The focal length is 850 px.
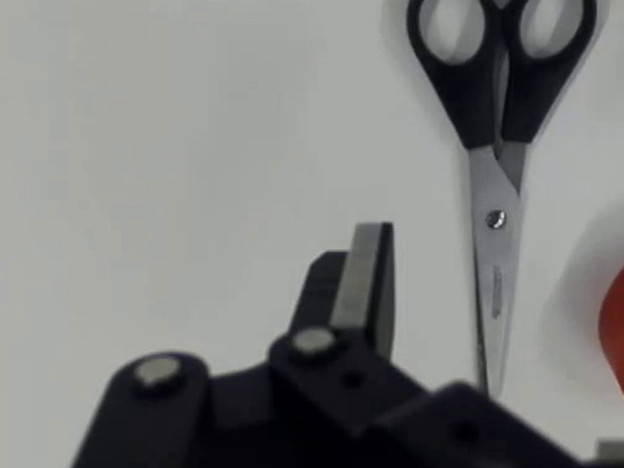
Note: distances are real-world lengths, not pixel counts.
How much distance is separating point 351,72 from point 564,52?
0.059 meters

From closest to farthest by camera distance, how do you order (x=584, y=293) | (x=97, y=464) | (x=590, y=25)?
1. (x=97, y=464)
2. (x=590, y=25)
3. (x=584, y=293)

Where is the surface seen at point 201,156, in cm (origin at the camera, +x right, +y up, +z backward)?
(-3.0, 2.2, -24.2)

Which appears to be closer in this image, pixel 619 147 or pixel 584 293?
pixel 619 147

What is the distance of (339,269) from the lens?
0.141 meters

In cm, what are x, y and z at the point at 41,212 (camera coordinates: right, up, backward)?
(-7.2, 0.7, -24.9)

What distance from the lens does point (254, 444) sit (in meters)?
0.114

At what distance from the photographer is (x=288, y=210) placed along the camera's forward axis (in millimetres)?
250

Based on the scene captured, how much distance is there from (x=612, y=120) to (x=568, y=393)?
3.91 inches

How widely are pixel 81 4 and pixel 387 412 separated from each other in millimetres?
158

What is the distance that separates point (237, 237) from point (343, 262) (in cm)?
11.4

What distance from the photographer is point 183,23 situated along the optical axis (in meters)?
0.224

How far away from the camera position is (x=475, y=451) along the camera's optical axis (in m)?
0.089

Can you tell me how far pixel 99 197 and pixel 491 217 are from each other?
0.111 m

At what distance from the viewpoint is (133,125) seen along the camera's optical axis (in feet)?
0.778

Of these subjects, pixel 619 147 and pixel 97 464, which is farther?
pixel 619 147

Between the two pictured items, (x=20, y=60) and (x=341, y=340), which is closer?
(x=341, y=340)

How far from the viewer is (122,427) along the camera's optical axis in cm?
10.5

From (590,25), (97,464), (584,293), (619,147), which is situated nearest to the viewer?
(97,464)

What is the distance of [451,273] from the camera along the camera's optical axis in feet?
0.857

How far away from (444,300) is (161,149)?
0.096 meters

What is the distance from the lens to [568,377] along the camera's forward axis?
282 mm

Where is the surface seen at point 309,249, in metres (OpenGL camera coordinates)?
(0.000, -0.004, -0.256)
